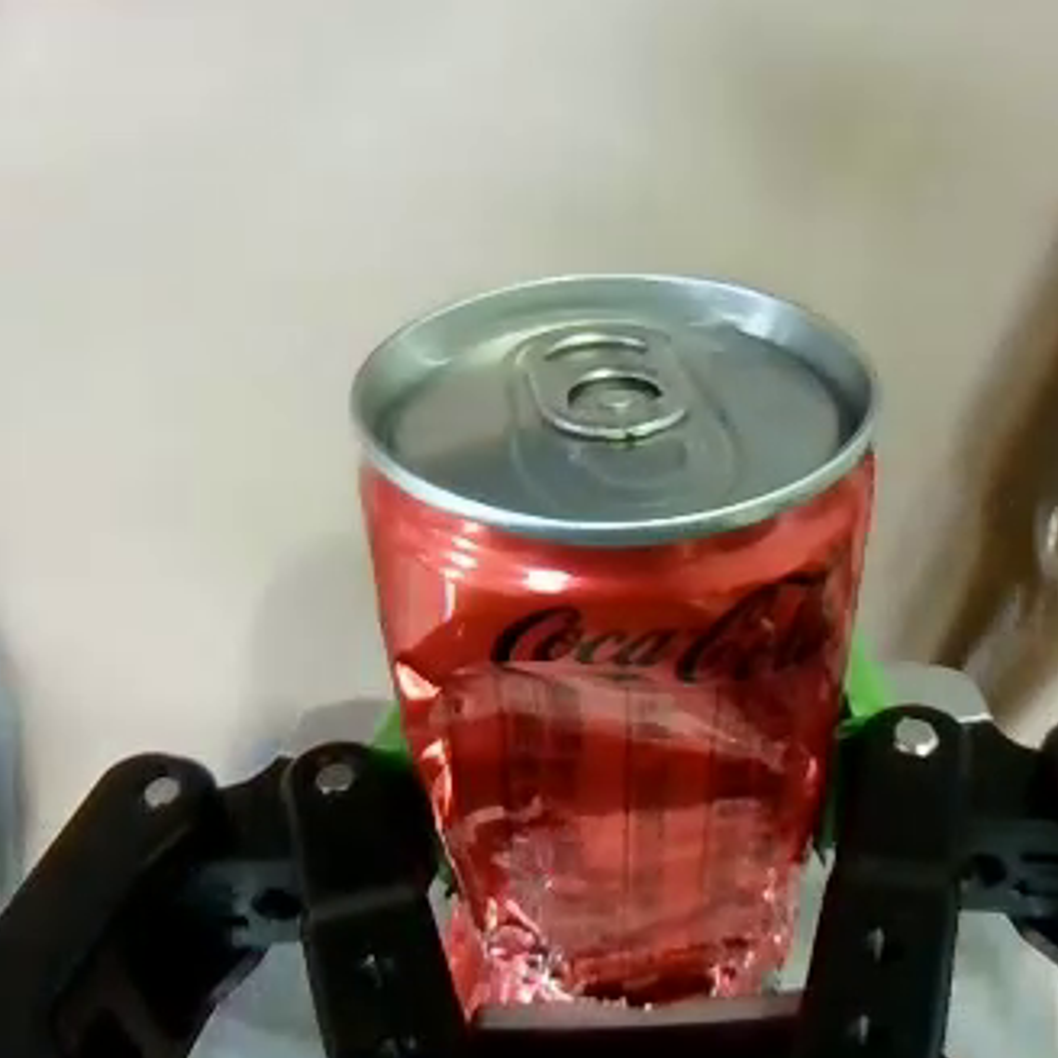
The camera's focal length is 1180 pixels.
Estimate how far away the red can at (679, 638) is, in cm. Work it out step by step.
Real size ~ 4.3 cm
Edge pixels: (389, 644), (850, 635)
Size in the image = sqrt((850 - 389)**2 + (644 - 635)**2) = 461 px
Distance from the camera = focal length * real size / size in the image = 1180 * 4.3 / 461 = 11.0 cm
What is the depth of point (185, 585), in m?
0.29
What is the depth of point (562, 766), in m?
0.10
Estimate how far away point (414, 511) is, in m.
0.10
